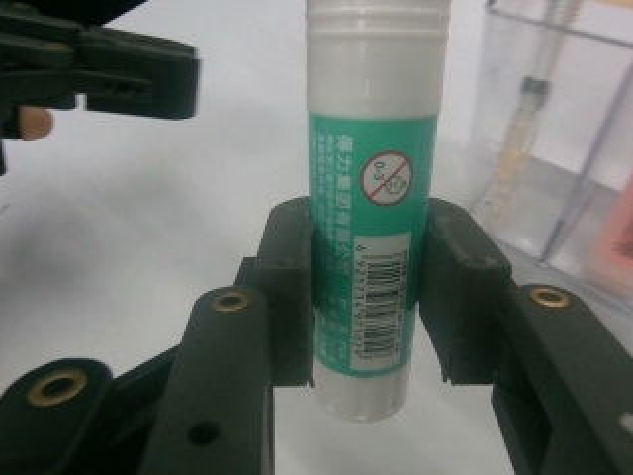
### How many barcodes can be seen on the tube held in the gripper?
There is one barcode on the tube.

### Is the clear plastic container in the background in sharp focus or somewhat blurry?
Somewhat blurry

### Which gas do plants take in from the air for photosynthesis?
Carbon dioxide

### The surface at column 141, row 121 vs the surface at column 477, row 418: is the first one nearer the camera?
no

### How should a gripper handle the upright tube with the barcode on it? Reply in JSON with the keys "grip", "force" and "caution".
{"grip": "hold it around the middle from opposite sides", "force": "gentle but firm", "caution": "avoid squeezing hard enough to dent the plastic or let it slip"}

### In this image, which is closer: the surface at column 72, row 291 or the green label located at column 370, row 187?
the green label located at column 370, row 187

